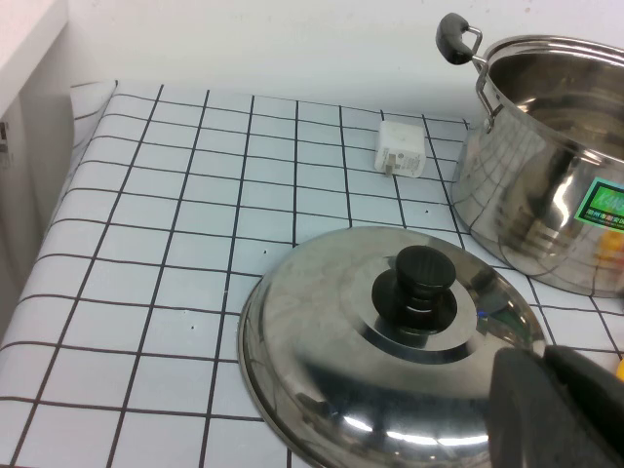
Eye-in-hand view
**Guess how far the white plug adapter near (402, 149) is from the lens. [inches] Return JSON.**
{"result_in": 22.9}

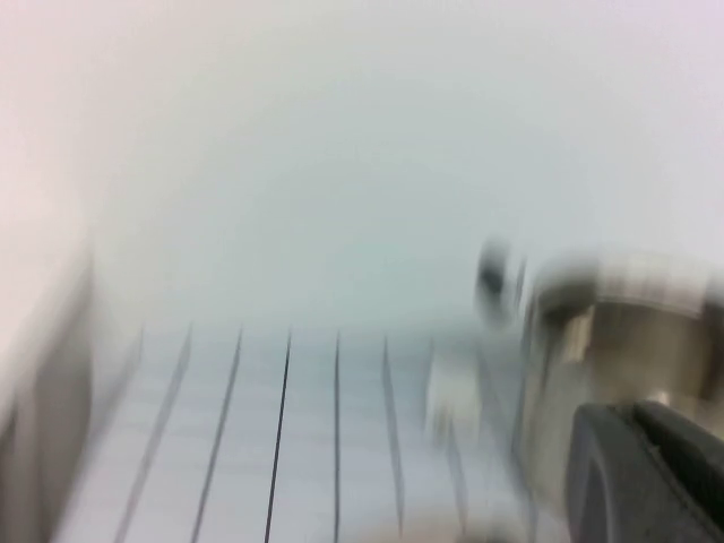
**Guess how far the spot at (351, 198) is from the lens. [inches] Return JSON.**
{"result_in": 26.4}

